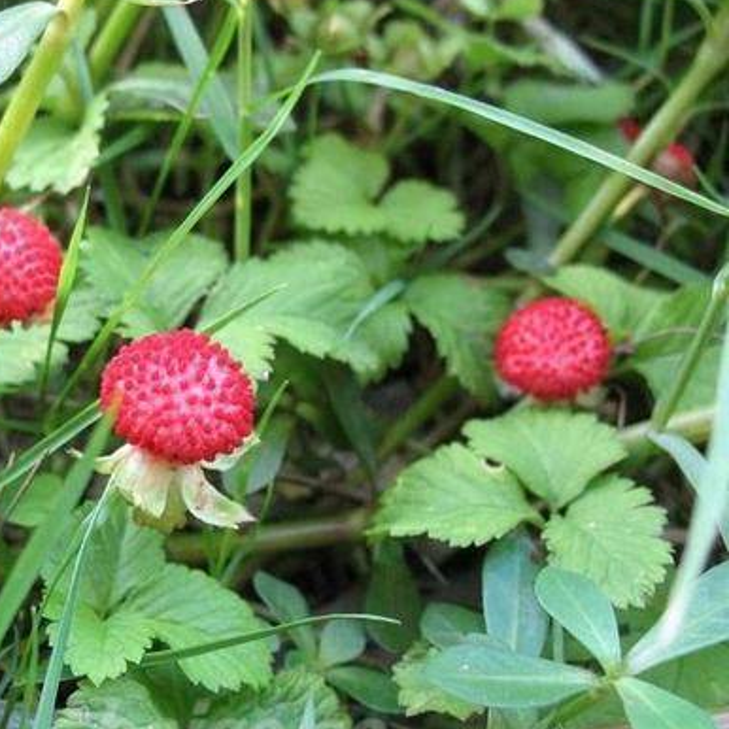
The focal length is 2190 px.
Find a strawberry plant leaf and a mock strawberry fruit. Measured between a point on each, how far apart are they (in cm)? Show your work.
Strawberry plant leaf: pixel (306, 310), depth: about 22.7 cm
Mock strawberry fruit: pixel (176, 425), depth: about 19.1 cm
Offset in the image plane: about 1.8 cm
Depth offset = 22.7 - 19.1 = 3.6 cm
Straight-line distance = sqrt(offset in the image plane^2 + depth offset^2) = sqrt(1.8^2 + 3.6^2) = 4.0 cm
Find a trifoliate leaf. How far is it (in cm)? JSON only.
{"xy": [152, 610], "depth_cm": 20.2}
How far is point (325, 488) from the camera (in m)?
0.24
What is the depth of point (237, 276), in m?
0.23
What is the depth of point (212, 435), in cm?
19.1
